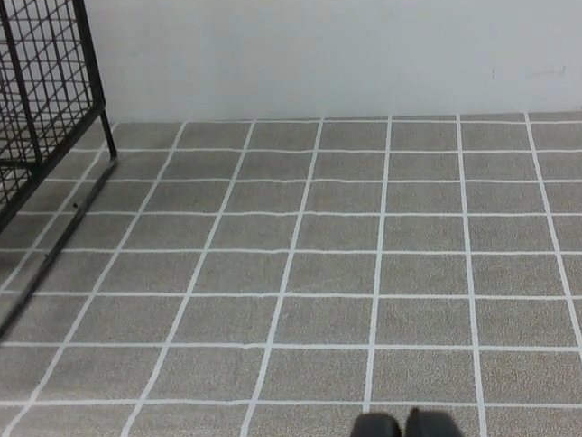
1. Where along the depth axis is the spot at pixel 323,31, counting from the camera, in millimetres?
563
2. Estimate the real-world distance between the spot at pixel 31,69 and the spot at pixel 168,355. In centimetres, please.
26.4
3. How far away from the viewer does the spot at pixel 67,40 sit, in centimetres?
56.4
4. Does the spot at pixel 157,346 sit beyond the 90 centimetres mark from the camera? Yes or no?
No.
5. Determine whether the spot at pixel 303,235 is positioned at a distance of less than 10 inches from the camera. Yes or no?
No.
